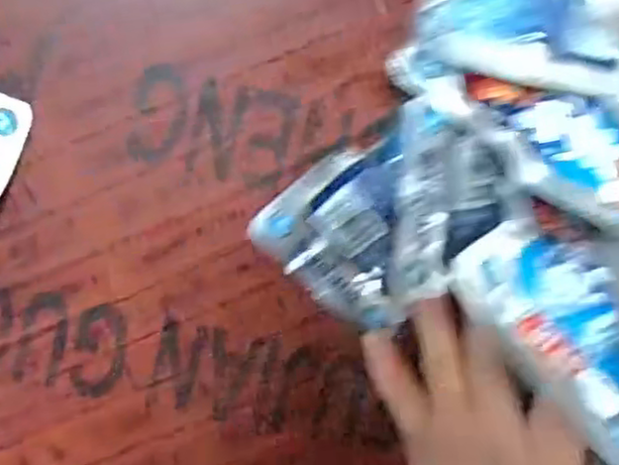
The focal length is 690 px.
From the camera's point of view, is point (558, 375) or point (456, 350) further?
point (456, 350)

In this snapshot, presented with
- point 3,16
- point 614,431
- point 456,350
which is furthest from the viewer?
point 456,350

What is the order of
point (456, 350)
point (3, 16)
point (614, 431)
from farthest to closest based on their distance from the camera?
point (456, 350) → point (3, 16) → point (614, 431)

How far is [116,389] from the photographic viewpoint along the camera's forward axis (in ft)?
1.208

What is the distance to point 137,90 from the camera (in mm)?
323

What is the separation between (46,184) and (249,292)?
115 millimetres

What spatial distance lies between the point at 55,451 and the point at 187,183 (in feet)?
0.528

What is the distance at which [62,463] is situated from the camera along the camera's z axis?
14.99 inches

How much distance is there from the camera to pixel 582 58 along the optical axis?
30.1 cm

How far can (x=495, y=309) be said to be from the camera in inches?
11.09

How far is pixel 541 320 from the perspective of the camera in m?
0.286

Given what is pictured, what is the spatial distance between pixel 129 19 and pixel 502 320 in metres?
0.212

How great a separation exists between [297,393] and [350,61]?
0.574ft

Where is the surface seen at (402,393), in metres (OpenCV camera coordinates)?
(0.044, 0.076, 0.359)

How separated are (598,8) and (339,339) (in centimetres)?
20.3

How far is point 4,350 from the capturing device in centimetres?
35.4

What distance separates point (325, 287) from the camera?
0.356 m

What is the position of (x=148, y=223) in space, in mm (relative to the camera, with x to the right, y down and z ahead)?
(-82, -6, 345)

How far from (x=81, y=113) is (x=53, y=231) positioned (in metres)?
0.062

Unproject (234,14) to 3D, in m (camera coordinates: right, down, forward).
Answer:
(-0.037, -0.106, 0.320)

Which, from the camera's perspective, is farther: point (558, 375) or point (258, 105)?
point (258, 105)

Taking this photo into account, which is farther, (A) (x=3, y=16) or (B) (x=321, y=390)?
(B) (x=321, y=390)

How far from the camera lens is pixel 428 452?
1.178ft
